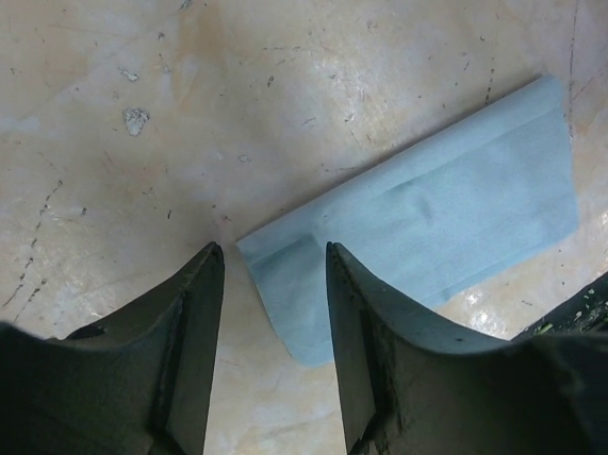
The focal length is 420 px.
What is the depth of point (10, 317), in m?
0.145
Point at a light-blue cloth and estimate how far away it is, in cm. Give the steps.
Location: (476, 199)
Edge pixels: (266, 311), (570, 148)
Size in the image = √((570 - 266)² + (311 - 148)²) = 345 px
Real size ≈ 14.0 cm
Depth = focal length × real size / size in the image = 420 × 14.0 / 345 = 17.0 cm
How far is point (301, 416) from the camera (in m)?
0.172
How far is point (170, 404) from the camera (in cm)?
7.7
